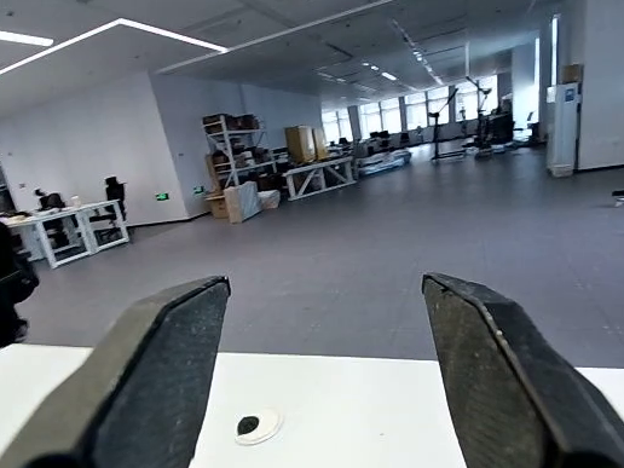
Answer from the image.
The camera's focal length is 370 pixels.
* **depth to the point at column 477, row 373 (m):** 0.07
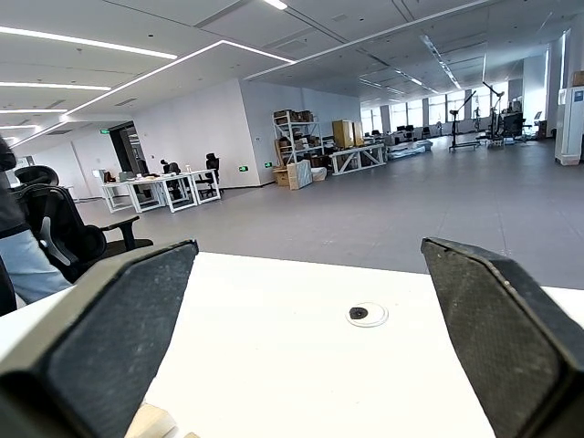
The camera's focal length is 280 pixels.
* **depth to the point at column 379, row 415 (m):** 0.26
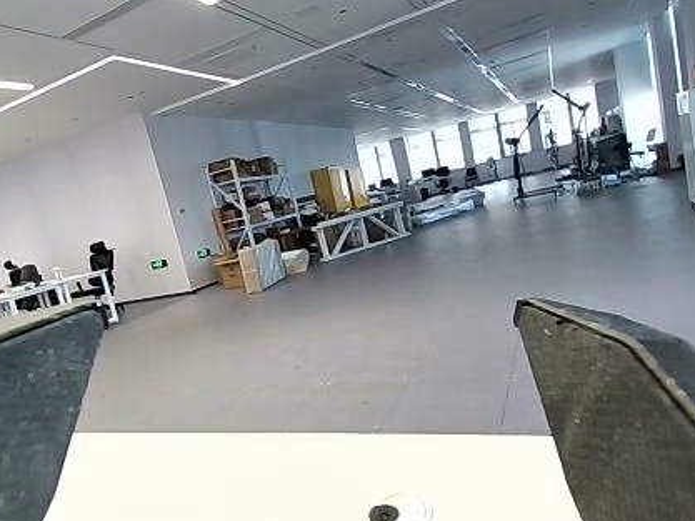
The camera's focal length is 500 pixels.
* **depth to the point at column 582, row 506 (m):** 0.08
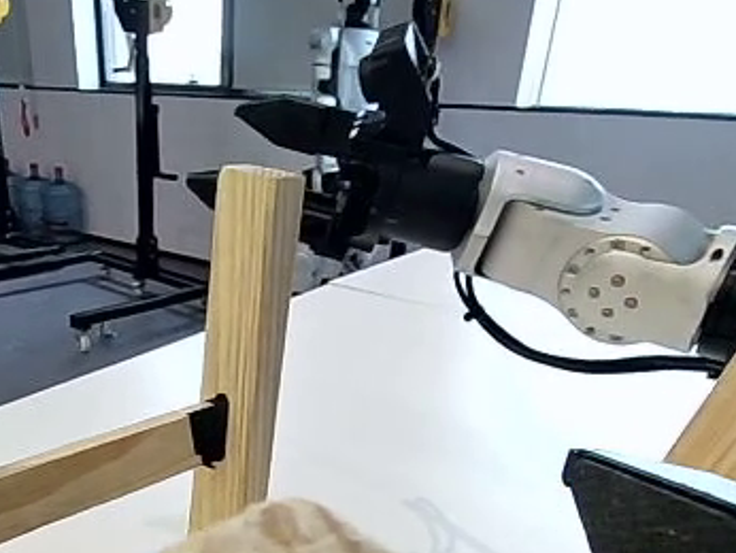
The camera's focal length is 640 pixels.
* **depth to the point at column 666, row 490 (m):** 0.08
